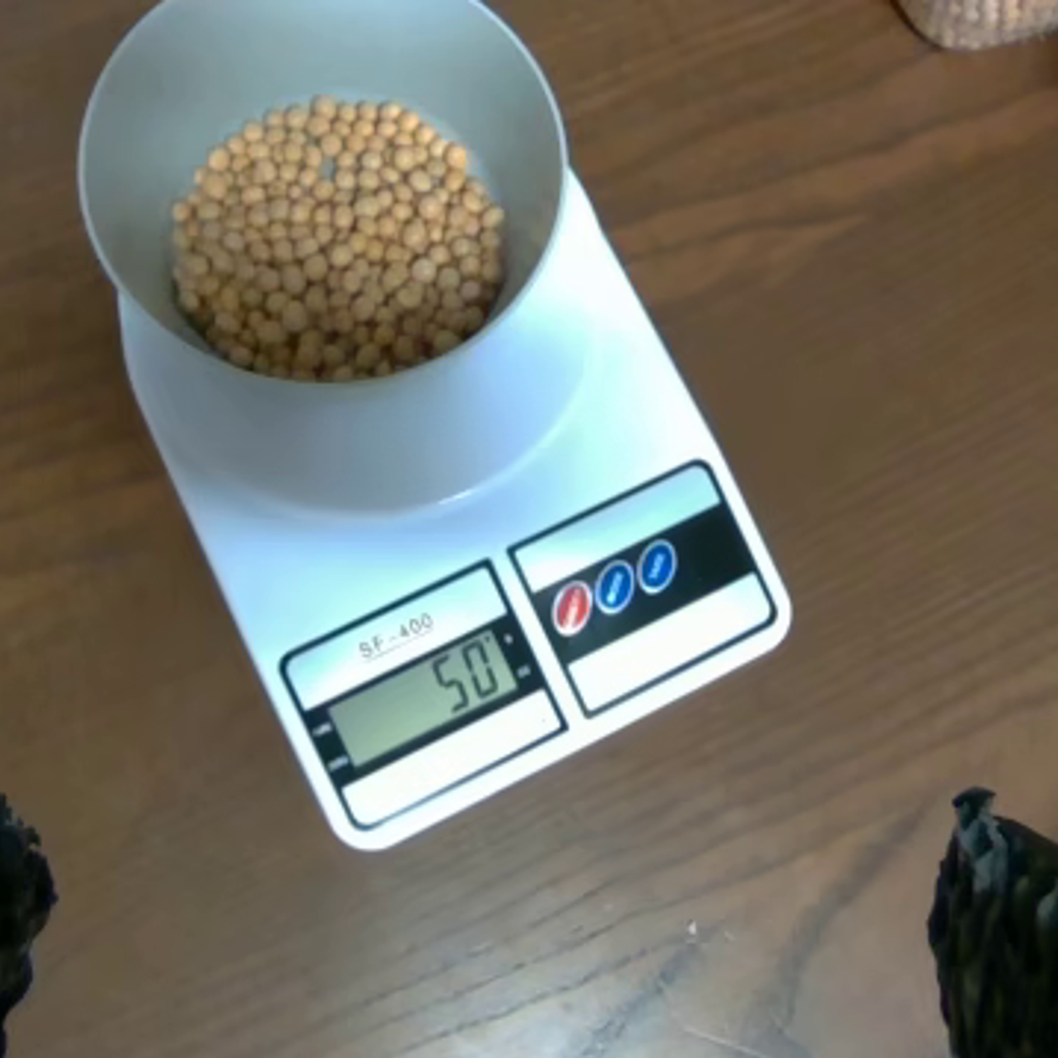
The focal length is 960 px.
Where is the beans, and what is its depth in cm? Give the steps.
Location: (334, 240)
Endpoints: (172, 238), (502, 238)
Span in the image = 502 − 172 = 330 px
Real span ≈ 9.3 cm
Distance = focal length × real span / span in the image = 960 × 9.3 / 330 = 27.1 cm
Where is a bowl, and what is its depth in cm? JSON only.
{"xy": [428, 443], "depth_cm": 26.9}
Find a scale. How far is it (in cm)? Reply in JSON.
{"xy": [682, 638], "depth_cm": 29.0}
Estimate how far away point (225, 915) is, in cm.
27.9
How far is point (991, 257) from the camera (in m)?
0.341
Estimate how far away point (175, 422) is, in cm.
26.7
